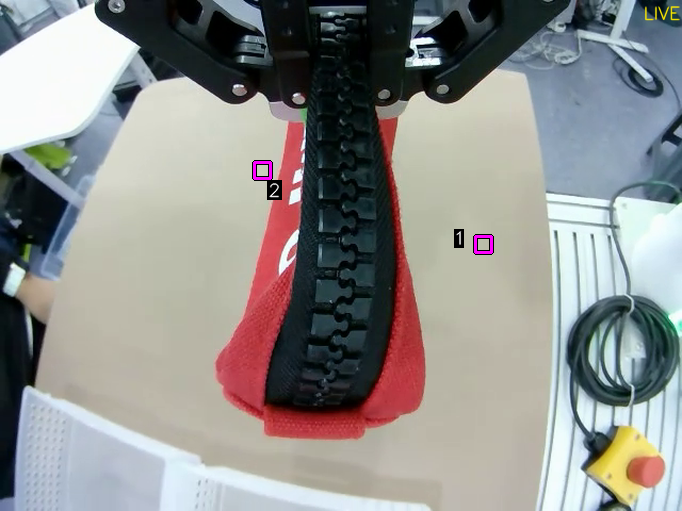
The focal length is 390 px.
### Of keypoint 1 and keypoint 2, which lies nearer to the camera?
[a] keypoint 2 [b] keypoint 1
b

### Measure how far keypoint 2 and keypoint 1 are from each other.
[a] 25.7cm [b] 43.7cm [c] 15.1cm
a

